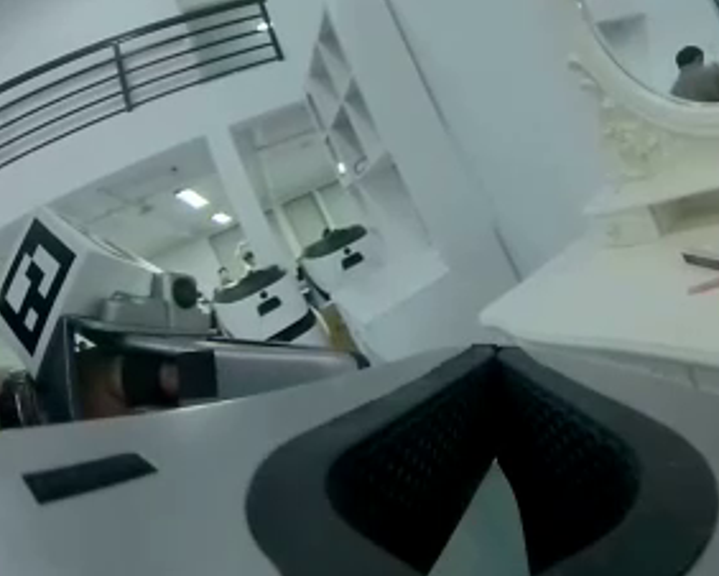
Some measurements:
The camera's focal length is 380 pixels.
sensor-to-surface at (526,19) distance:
0.73 metres
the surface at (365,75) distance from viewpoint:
1.30 metres
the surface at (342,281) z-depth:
2.75 metres
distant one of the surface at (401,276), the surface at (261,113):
The surface at (261,113)
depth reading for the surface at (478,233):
1.41 metres
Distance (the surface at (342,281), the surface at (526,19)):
2.17 metres
